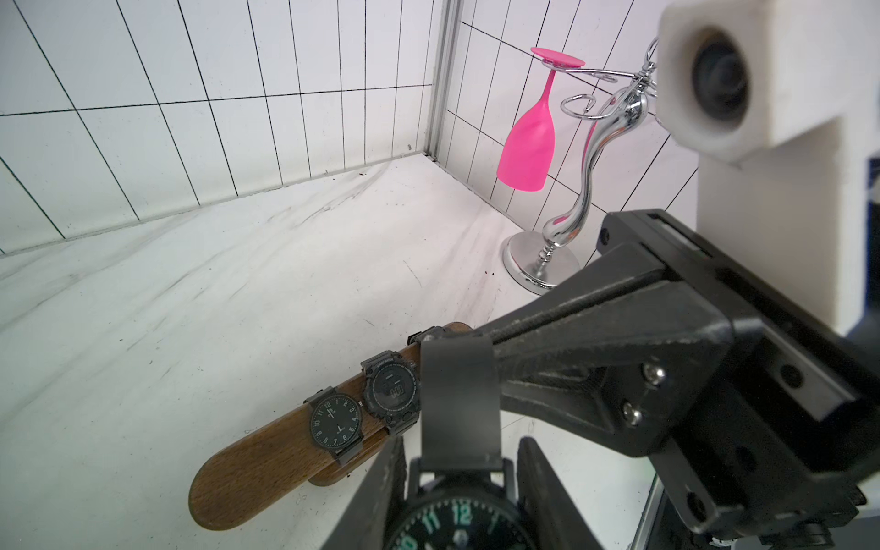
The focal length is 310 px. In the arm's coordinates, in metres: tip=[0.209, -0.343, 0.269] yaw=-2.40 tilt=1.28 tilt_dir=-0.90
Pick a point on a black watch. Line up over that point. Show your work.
Black watch: pixel (457, 519)
Going straight down, the gripper lands at: (451, 449)
Gap right in the image ≈ -0.004 m
Gap up in the image ≈ -0.021 m
Image right, in the arm's axes = (cos(yaw), sin(yaw)) = (cos(-2.40), sin(-2.40)) = (-0.737, -0.675)
Image up, in the arm's axes = (-sin(yaw), cos(yaw)) = (0.675, -0.737)
Move = gap right * image right + gap up * image up = -0.004 * (-0.737, -0.675) + (-0.021) * (0.675, -0.737) = (-0.011, 0.018) m
Target = tip + move = (0.209, -0.343) + (-0.011, 0.018) = (0.198, -0.325) m
Distance to move = sqrt((-0.011)^2 + 0.018^2) = 0.021 m
Lined up before the move (within 0.02 m)? 0.021 >= 0.02, so no
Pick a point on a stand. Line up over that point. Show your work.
Stand: pixel (257, 466)
Going straight down, the gripper lands at: (451, 449)
Gap right in the image ≈ -0.101 m
Gap up in the image ≈ 0.035 m (as if seen from straight overhead; perspective puts the point's pixel below the landing spot)
Image right, in the arm's axes = (cos(yaw), sin(yaw)) = (cos(-2.40), sin(-2.40)) = (-0.737, -0.675)
Image up, in the arm's axes = (-sin(yaw), cos(yaw)) = (0.675, -0.737)
Move = gap right * image right + gap up * image up = -0.101 * (-0.737, -0.675) + 0.035 * (0.675, -0.737) = (0.098, 0.042) m
Target = tip + move = (0.209, -0.343) + (0.098, 0.042) = (0.307, -0.301) m
Distance to move = sqrt(0.098^2 + 0.042^2) = 0.107 m
Lined up before the move (within 0.02 m)? 0.107 >= 0.02, so no
